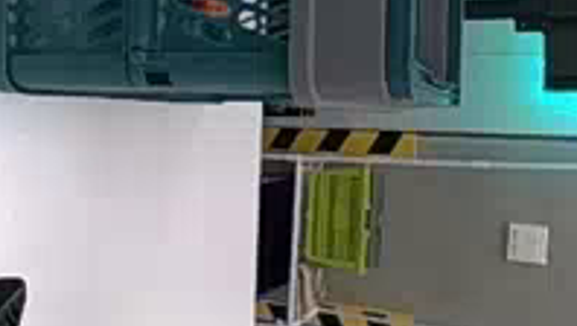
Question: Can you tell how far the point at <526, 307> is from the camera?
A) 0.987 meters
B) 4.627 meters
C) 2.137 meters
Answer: C

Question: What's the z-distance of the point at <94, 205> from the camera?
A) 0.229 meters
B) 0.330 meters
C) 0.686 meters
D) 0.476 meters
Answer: D

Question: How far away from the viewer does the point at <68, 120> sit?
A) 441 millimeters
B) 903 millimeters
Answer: A

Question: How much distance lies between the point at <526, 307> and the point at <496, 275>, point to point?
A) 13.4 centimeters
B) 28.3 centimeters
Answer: A

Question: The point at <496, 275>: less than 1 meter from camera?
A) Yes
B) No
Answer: B

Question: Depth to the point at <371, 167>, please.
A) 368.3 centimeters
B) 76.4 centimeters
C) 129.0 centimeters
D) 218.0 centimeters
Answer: D

